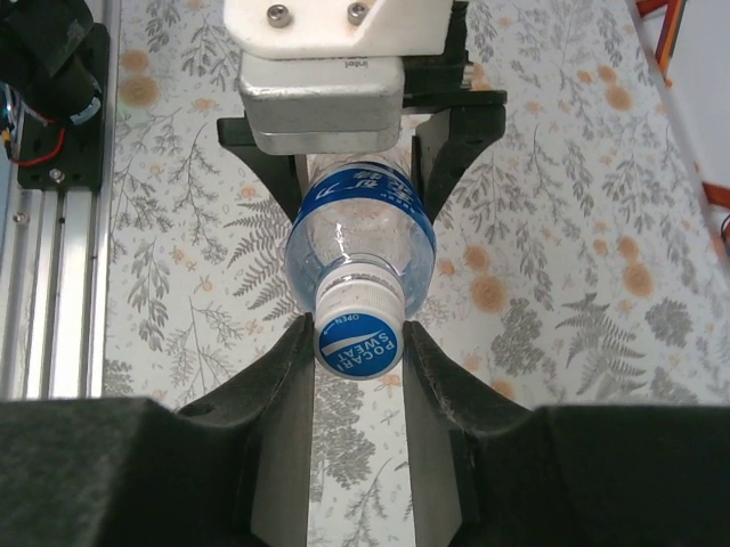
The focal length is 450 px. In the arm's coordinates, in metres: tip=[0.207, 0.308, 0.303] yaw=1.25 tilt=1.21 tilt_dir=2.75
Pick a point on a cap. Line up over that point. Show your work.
Cap: pixel (358, 331)
Where the gripper would land: (361, 329)
Gap right in the picture ≈ -0.003 m
Gap up in the picture ≈ -0.003 m
Picture right, in the arm's axes = (cos(yaw), sin(yaw)) = (cos(1.25), sin(1.25)) = (0.315, 0.949)
Picture up, in the arm's axes = (-sin(yaw), cos(yaw)) = (-0.949, 0.315)
Move = gap right × picture right + gap up × picture up = -0.003 × (0.315, 0.949) + (-0.003) × (-0.949, 0.315) = (0.002, -0.004) m
Goal = tip + move = (0.207, 0.308) + (0.002, -0.004) = (0.209, 0.304) m
Distance to move = √(0.002² + (-0.004)²) = 0.004 m
Lined up already (within 0.02 m)? 0.004 < 0.02, so yes
